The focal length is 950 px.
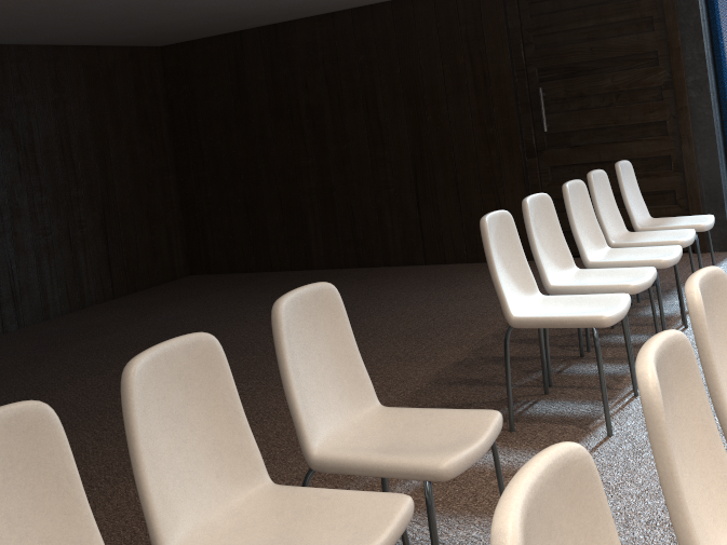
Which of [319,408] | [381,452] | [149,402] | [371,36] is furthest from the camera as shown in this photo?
[371,36]

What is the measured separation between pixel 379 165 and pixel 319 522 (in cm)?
670

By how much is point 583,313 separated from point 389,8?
17.1 ft

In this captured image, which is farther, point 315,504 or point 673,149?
point 673,149

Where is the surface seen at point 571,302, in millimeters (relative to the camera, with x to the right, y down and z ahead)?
(923, 128, 4266)

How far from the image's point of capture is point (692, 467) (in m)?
1.87

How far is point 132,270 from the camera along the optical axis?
31.0 feet

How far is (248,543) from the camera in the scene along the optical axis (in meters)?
2.26

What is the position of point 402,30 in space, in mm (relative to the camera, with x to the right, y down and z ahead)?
(356, -2198, 8430)

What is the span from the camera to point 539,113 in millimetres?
8013

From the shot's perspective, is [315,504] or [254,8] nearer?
[315,504]

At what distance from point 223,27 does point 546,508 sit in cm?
818

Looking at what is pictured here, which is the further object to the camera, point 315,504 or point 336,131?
point 336,131

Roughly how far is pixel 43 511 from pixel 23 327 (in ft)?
21.9

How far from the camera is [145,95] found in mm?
9604

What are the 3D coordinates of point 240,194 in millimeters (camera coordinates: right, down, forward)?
(-1260, -797, 9675)

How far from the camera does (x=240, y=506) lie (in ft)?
8.02

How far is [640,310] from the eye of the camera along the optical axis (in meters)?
5.97

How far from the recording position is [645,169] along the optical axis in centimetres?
771

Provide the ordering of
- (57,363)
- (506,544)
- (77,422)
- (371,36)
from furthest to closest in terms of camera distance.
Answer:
(371,36)
(57,363)
(77,422)
(506,544)

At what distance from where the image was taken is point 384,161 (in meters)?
8.80

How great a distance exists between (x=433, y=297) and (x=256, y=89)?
3.30m

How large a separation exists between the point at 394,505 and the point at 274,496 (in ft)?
1.10
